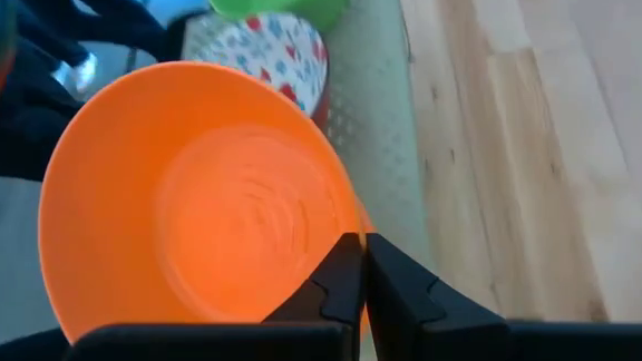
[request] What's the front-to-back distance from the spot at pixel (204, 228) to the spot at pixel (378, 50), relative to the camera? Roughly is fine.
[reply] about 13 cm
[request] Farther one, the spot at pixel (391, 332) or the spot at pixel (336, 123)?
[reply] the spot at pixel (336, 123)
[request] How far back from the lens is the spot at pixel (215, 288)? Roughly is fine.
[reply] about 14 cm
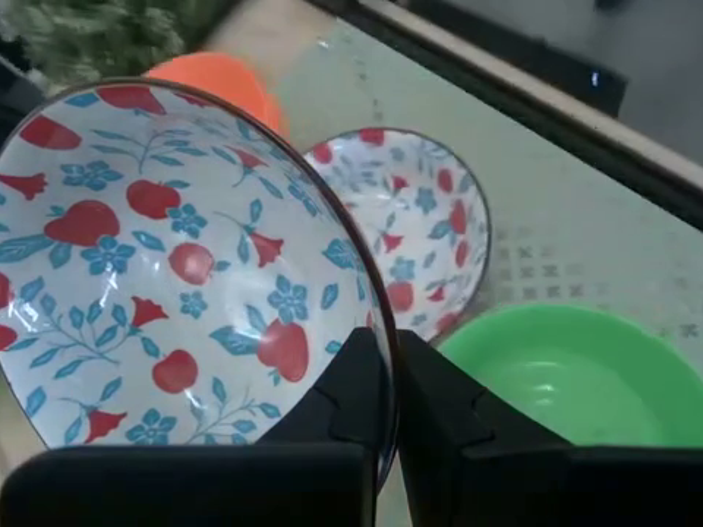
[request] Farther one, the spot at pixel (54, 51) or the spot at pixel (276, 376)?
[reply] the spot at pixel (54, 51)
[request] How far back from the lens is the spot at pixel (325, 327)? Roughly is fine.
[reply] about 14 cm
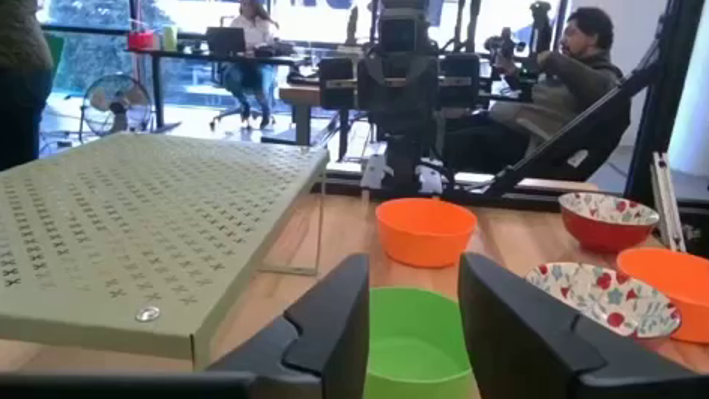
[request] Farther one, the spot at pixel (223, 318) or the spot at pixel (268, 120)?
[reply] the spot at pixel (268, 120)
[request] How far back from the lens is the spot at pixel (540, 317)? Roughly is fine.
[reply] about 7 cm
